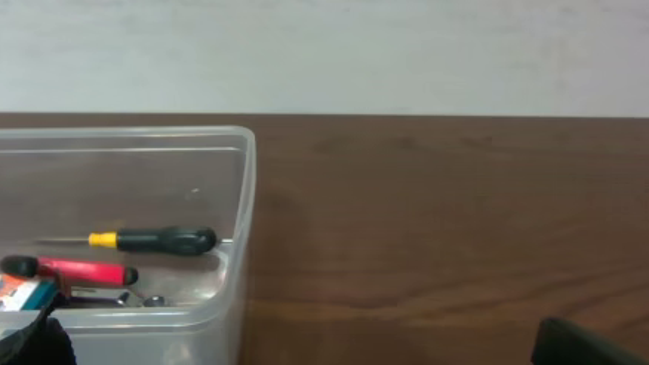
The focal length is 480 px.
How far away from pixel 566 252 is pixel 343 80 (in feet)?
1.052

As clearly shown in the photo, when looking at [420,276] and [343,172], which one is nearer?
[420,276]

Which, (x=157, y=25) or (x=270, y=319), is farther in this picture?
(x=157, y=25)

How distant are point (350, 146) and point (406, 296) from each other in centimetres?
23.5

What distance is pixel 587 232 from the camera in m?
0.415

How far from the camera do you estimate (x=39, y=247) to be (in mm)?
381

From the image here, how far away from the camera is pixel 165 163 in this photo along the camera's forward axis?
35.0cm

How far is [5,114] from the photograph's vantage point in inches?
24.09

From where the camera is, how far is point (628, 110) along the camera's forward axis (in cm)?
62.0

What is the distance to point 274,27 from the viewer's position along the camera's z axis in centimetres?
55.7

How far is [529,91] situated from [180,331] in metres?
0.536

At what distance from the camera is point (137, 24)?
0.552m

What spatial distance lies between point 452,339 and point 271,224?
0.581 feet

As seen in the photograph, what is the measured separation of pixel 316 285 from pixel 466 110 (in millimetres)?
362

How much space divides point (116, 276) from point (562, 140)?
495 millimetres

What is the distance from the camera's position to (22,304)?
0.877 feet

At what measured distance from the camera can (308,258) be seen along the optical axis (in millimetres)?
380

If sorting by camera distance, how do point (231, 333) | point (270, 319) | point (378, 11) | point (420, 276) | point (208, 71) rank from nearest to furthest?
1. point (231, 333)
2. point (270, 319)
3. point (420, 276)
4. point (378, 11)
5. point (208, 71)

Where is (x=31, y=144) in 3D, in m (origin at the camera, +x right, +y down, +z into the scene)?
(-0.209, -0.027, 0.330)

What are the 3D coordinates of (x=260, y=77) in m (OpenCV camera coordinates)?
(-0.080, -0.129, 0.590)

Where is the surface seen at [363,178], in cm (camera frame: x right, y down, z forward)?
(3.8, -0.4, 48.5)

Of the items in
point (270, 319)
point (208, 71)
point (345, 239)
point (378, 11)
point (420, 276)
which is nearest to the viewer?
point (270, 319)
